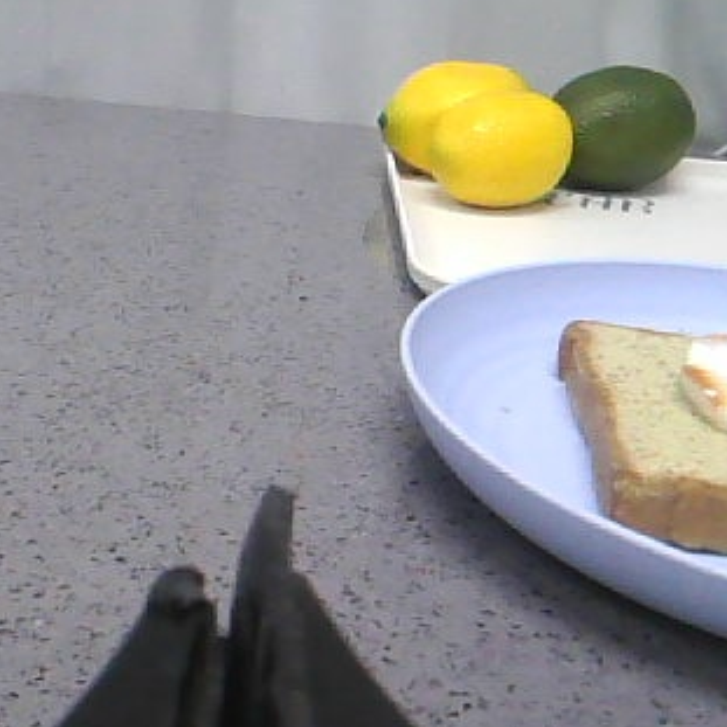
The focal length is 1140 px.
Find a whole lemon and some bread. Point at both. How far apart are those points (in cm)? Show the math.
Whole lemon: pixel (442, 82), depth ≈ 60.6 cm
Bread: pixel (681, 480), depth ≈ 28.4 cm
Offset across the image ≈ 18.5 cm
Depth offset = 60.6 − 28.4 = 32.2 cm
Distance = √(offset across the image² + depth offset²) = √(18.5² + 32.2²) = 37.1 cm
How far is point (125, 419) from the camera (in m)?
0.342
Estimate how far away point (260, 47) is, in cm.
74.7
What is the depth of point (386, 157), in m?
0.622
